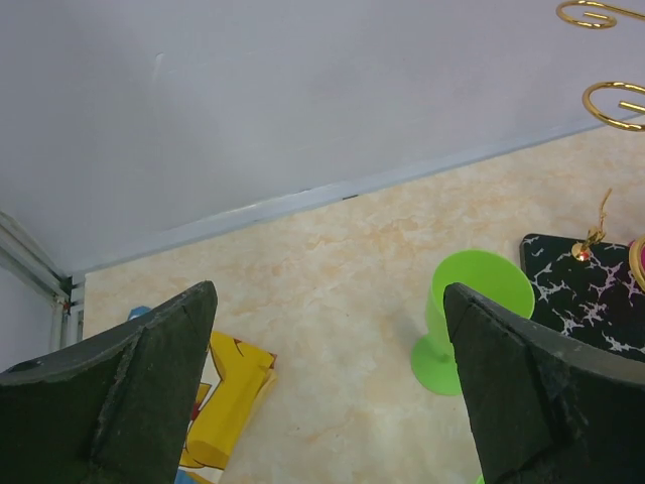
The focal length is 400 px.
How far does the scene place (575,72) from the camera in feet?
2.011

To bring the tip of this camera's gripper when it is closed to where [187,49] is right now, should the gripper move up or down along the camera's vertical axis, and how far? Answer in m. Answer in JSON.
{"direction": "up", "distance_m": 0.221}

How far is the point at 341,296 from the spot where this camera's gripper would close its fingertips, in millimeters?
367

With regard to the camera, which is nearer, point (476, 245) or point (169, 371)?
point (169, 371)

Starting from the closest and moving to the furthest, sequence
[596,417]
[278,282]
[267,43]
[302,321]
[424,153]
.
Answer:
[596,417] < [267,43] < [302,321] < [278,282] < [424,153]

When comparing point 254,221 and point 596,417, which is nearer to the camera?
point 596,417

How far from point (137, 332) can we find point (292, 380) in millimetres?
379

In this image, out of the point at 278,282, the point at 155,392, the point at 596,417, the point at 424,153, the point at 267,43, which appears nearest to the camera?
the point at 596,417

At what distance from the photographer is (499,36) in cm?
52.0

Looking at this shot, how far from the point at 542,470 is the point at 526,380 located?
18 mm

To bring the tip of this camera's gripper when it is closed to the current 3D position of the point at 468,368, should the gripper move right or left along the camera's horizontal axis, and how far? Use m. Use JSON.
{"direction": "right", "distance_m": 0.043}

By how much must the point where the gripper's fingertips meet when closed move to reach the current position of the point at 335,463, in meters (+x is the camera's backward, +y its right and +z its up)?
(-0.248, 0.006, -0.205)

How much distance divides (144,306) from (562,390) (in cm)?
53.2

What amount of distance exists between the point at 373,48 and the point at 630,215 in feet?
1.451

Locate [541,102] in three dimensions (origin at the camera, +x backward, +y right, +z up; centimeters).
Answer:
(-63.9, 35.0, 23.0)

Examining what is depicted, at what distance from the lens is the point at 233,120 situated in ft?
1.604

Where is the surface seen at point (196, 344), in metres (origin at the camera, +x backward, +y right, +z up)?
(-0.130, -0.044, -0.034)

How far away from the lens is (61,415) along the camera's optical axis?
0.216ft

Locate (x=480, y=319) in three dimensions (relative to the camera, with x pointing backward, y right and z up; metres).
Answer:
(-0.114, 0.044, -0.022)

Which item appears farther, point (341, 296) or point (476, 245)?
point (476, 245)

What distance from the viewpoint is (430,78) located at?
1.758ft

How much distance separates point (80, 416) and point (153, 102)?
1.447 feet

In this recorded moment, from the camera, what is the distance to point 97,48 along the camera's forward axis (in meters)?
0.382

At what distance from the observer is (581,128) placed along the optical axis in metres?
0.695

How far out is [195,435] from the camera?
15.84 inches

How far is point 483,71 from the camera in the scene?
0.554m

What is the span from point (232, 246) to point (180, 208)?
0.092 metres
